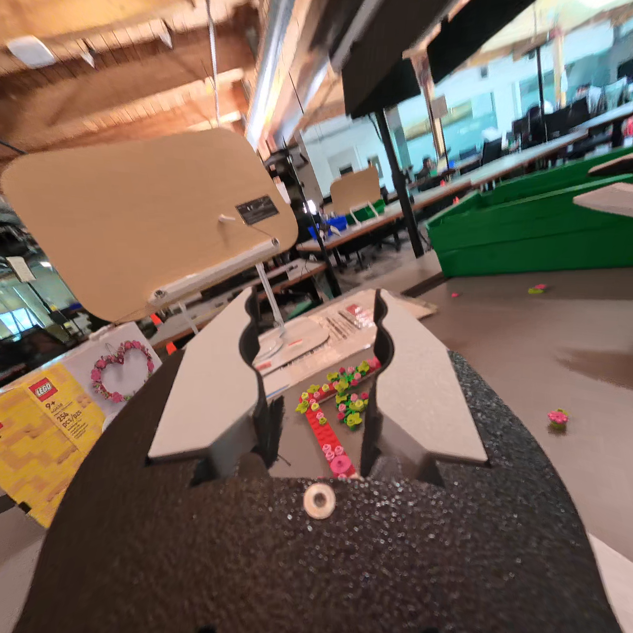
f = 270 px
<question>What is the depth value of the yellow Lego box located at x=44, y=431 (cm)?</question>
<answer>28.4 cm.</answer>
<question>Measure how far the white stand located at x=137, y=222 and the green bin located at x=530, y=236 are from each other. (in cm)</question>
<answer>52.6 cm.</answer>
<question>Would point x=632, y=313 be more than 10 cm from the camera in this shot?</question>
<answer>Yes.</answer>
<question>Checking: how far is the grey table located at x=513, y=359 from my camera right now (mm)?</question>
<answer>244 mm.</answer>
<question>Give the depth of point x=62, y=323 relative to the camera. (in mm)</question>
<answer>3999 mm.</answer>
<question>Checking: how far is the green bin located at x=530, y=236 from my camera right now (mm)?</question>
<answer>345 mm.</answer>
